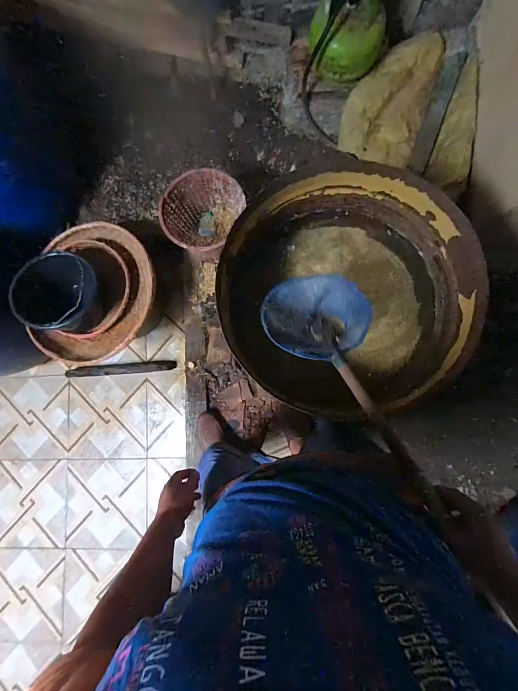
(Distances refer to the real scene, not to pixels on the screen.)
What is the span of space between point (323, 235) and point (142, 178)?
0.95 meters

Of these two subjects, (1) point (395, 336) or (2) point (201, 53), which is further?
(2) point (201, 53)

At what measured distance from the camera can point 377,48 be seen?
1.17 metres

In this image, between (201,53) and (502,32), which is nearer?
(502,32)

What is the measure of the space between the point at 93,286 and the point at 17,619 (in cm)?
155.9

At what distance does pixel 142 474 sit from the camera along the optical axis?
151.1 centimetres

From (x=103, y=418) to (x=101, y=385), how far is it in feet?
0.53

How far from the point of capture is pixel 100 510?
150.2cm

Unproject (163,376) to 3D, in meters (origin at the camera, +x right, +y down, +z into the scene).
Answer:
(-0.449, 0.147, 1.498)

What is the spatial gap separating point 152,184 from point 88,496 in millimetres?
1473

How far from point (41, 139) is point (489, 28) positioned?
5.923ft

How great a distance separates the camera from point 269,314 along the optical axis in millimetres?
685

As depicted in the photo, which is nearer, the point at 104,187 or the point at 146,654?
the point at 146,654

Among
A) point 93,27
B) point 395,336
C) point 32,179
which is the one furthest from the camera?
point 32,179

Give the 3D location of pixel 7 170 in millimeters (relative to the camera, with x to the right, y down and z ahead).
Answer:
(-1085, -756, 1383)

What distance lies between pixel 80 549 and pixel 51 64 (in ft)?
6.87

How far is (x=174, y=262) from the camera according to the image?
147.5cm

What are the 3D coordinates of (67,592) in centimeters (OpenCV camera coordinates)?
(-83.7, 107.9, 139.7)

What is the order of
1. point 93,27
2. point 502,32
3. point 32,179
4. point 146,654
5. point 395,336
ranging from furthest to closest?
point 32,179 → point 93,27 → point 502,32 → point 395,336 → point 146,654

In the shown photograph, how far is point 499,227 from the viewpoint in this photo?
1223mm

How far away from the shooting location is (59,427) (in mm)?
1565

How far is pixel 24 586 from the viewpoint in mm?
1461

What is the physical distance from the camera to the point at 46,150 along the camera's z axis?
144.2cm
